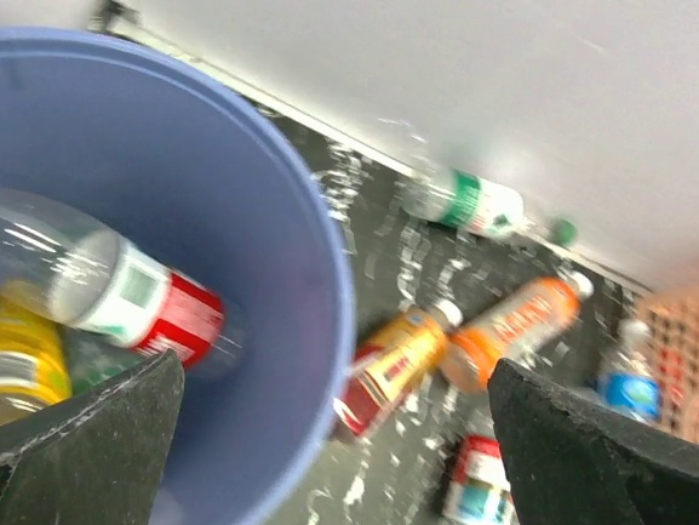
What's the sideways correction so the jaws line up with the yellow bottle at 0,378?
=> left: 0.167 metres
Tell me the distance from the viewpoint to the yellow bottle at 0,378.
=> about 0.258 metres
